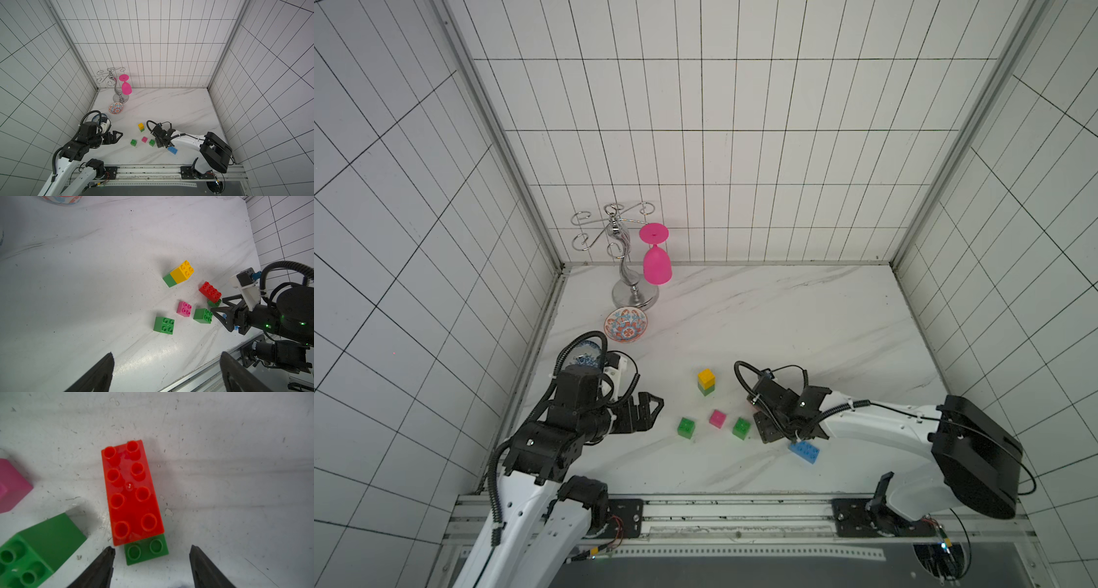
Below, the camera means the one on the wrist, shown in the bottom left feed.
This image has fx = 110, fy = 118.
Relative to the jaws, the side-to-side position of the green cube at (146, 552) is 0.5 centimeters left.
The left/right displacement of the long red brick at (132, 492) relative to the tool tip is 1.4 centimeters left.
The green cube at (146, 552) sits 8.0 centimeters from the camera.
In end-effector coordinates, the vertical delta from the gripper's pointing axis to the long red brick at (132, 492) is 5.4 centimeters up.
